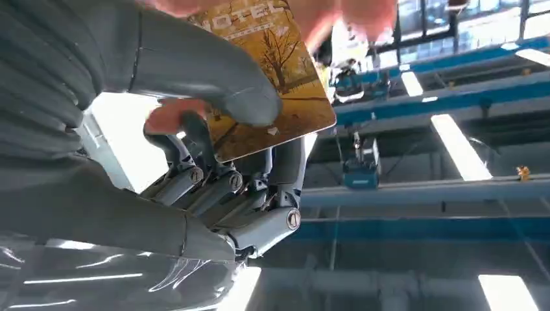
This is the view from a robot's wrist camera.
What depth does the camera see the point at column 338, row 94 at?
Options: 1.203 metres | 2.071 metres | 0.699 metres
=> 2.071 metres
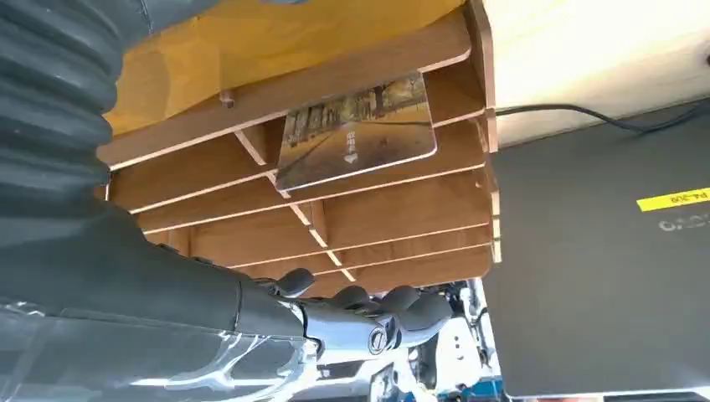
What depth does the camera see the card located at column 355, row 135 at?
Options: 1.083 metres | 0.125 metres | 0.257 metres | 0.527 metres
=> 0.125 metres
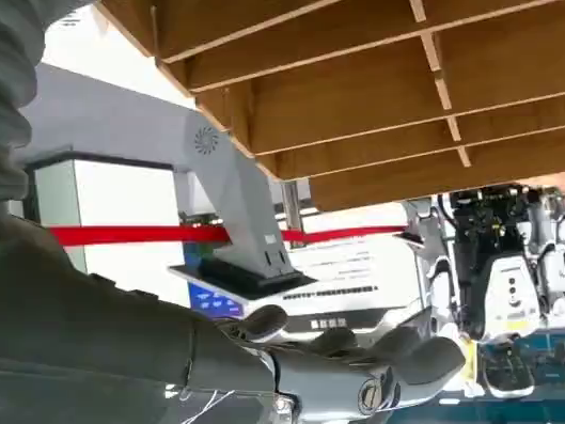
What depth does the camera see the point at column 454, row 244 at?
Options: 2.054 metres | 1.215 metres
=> 2.054 metres
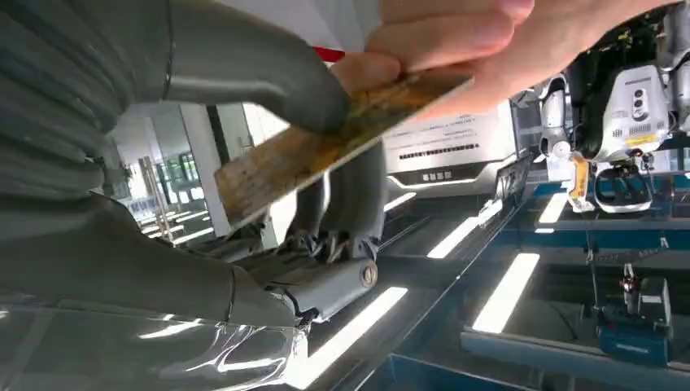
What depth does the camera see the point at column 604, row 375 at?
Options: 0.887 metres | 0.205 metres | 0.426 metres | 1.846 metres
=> 1.846 metres
